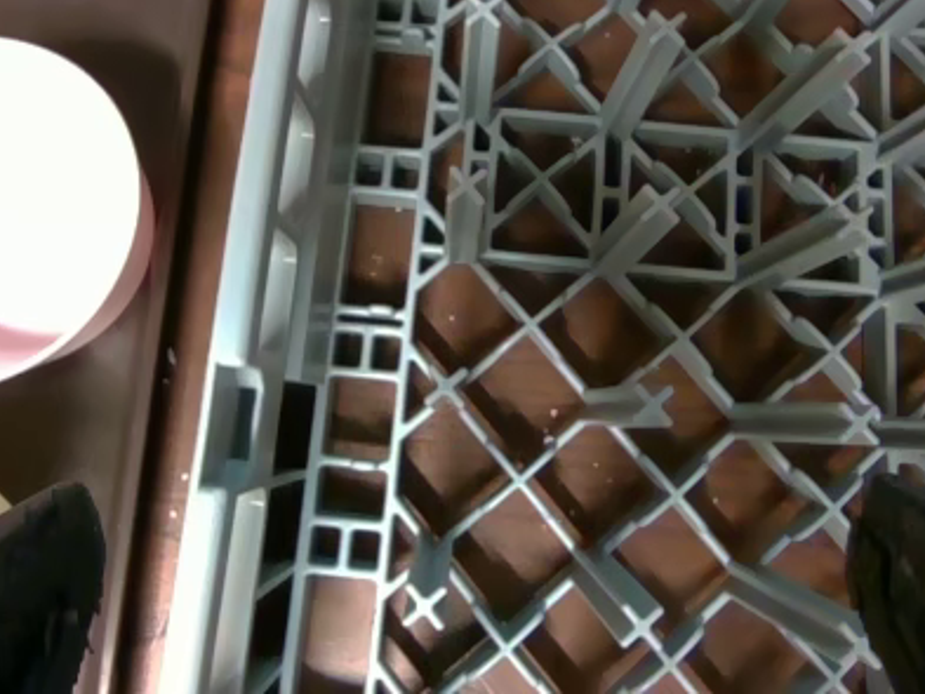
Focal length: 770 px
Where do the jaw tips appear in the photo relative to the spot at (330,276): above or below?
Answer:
below
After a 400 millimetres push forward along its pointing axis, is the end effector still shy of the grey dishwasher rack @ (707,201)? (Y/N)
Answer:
N
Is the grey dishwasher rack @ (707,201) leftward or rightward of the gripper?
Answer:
right
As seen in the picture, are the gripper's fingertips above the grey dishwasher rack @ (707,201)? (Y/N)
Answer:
N
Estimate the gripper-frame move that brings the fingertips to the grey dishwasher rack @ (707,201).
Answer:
right by 91 millimetres; down by 26 millimetres; forward by 202 millimetres
